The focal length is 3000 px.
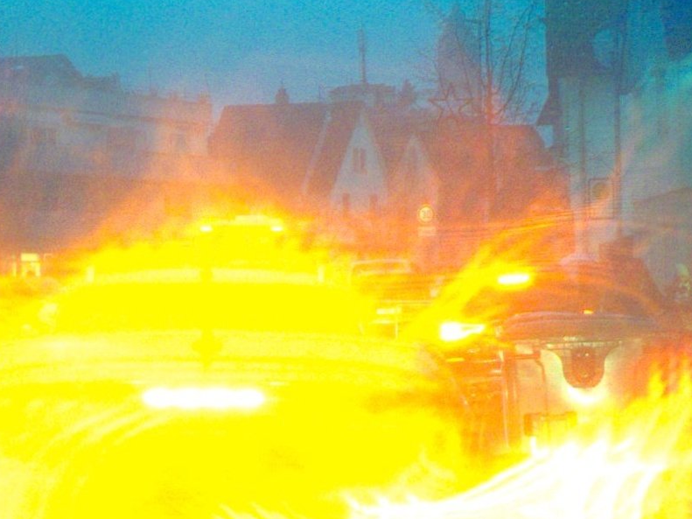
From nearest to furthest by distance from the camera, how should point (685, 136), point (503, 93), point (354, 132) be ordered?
point (354, 132) → point (503, 93) → point (685, 136)

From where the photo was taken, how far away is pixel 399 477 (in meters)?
6.14

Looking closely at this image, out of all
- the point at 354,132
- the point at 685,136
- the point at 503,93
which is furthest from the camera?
the point at 685,136

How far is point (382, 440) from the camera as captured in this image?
20.2 feet

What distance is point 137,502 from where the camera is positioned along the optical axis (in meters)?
5.96

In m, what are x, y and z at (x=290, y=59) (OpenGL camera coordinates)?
(-0.11, 0.39, -5.90)

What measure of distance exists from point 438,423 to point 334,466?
1.14ft

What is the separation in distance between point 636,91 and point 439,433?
56595 mm

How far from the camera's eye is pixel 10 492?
6.08 m

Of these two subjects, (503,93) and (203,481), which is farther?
(503,93)

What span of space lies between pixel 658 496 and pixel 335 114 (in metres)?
11.3

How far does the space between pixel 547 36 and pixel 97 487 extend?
103ft

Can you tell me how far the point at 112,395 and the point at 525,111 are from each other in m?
31.0

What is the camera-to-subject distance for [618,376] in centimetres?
1693

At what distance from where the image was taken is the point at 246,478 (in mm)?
6199

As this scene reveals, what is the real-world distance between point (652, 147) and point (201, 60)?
186 ft

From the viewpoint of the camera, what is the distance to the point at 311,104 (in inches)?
237

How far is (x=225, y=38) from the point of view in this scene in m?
6.02

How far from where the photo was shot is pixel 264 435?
251 inches

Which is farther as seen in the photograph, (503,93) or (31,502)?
(503,93)

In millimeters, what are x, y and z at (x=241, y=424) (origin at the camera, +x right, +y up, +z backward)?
(-223, -353, -6423)

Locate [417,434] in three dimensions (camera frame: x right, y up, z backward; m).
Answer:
(0.15, -0.37, -6.32)
